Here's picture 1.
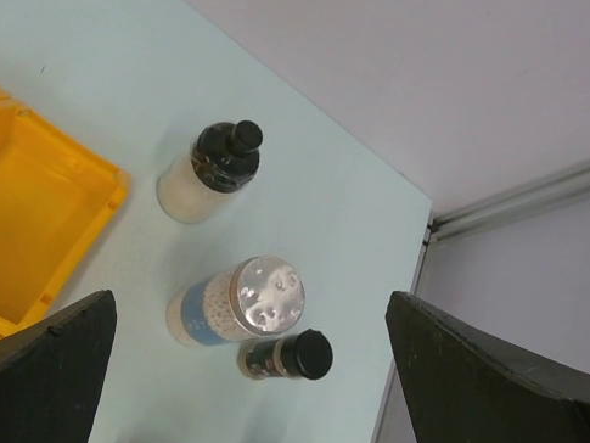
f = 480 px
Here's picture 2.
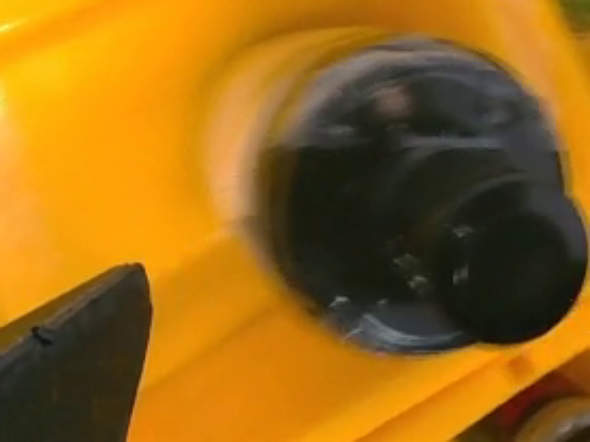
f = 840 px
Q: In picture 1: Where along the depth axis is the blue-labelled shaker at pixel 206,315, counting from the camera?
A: The camera is 376 millimetres from the blue-labelled shaker at pixel 206,315.
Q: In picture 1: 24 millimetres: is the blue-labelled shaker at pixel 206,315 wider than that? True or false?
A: true
